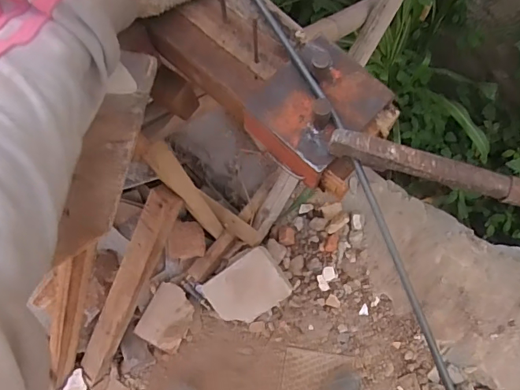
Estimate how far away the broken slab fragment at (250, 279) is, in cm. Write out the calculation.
Edge pixels: (215, 311), (278, 266)
Actual size ≈ 21.3 cm
Size in the image = √((278 - 215)² + (311 - 266)²) = 77 px
Focal length ≈ 450 px
Distance = focal length · actual size / size in the image = 450 · 21.3 / 77 = 124.5 cm
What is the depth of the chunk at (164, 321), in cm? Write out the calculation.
Edge pixels: (181, 288), (149, 344)
Actual size ≈ 17.7 cm
Size in the image = √((181 - 149)² + (344 - 288)²) = 64 px
Distance = focal length · actual size / size in the image = 450 · 17.7 / 64 = 124.5 cm
